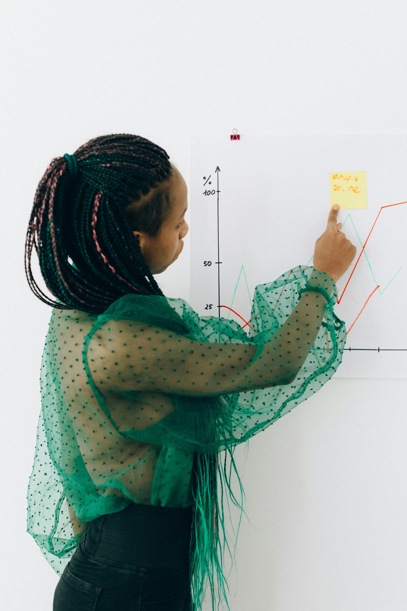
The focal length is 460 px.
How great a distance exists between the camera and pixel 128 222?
0.64 metres

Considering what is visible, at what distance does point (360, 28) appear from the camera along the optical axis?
36.4 inches

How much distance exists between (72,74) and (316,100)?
515mm

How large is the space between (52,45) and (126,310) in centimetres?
70

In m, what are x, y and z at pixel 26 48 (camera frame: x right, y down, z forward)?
(-0.38, -0.55, 0.99)

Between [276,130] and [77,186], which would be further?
[276,130]

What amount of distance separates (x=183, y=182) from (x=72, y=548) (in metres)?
0.65

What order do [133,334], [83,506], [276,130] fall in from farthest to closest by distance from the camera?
[276,130], [83,506], [133,334]

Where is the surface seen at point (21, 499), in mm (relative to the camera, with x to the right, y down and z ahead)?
(-405, 432, 1038)

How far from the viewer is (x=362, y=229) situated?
0.92 m

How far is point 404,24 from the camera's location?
3.02ft

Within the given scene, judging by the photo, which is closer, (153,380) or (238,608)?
(153,380)

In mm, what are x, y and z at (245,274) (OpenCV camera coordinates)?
(86, -63, 944)

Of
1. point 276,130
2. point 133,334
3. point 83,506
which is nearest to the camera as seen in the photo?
point 133,334

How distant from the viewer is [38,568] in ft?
3.45

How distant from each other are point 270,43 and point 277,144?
0.21 meters

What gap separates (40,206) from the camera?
2.12ft

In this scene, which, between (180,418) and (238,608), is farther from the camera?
(238,608)

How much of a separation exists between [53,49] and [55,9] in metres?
0.08

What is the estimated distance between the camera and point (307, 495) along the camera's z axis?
97 centimetres

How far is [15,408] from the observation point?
1032 millimetres

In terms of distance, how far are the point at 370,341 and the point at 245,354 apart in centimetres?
38

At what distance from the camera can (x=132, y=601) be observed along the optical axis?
663 mm
